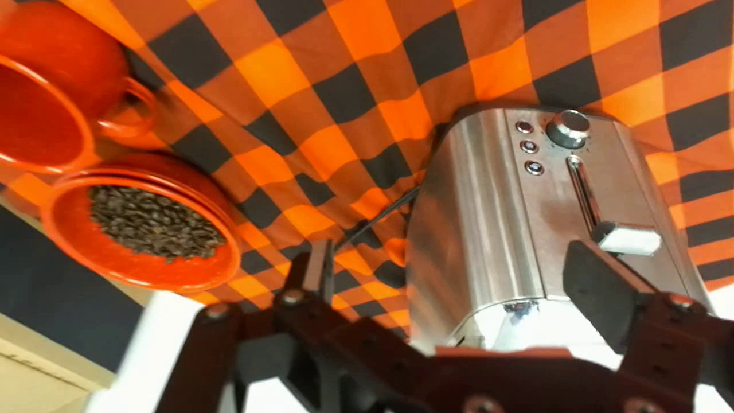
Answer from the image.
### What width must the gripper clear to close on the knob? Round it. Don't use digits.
one inch

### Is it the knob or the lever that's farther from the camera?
the knob

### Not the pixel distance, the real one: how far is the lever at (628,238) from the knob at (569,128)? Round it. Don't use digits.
three inches

